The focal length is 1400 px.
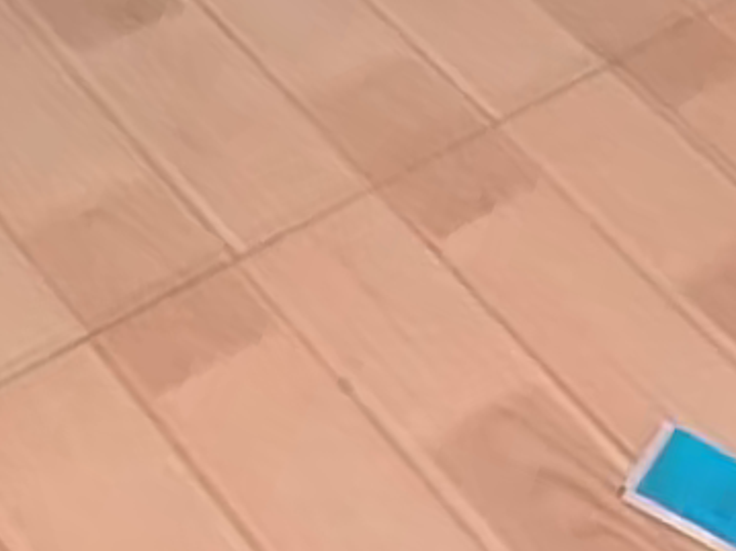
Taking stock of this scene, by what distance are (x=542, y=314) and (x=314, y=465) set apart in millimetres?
170

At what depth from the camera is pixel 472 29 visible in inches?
39.85

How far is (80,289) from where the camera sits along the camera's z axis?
0.873 metres

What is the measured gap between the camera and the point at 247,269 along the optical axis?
0.879 m

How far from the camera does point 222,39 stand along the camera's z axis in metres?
1.002

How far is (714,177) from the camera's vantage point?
3.019ft

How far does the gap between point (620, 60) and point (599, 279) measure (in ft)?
0.596

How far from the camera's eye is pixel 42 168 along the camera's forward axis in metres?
0.931

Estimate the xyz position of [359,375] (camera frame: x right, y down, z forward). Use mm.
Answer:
(-4, 60, 836)

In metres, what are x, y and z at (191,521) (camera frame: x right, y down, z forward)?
(-0.095, 0.134, 0.776)

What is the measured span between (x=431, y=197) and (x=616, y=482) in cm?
23.4

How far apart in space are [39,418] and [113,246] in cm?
12.7

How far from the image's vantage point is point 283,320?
2.804 feet

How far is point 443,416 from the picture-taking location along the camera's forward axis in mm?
813

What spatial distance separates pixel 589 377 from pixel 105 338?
28.4cm

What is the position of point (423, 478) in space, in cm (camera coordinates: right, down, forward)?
(3.1, 11.4, 78.7)

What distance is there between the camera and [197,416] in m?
0.817

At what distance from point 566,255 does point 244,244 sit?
20.0 centimetres
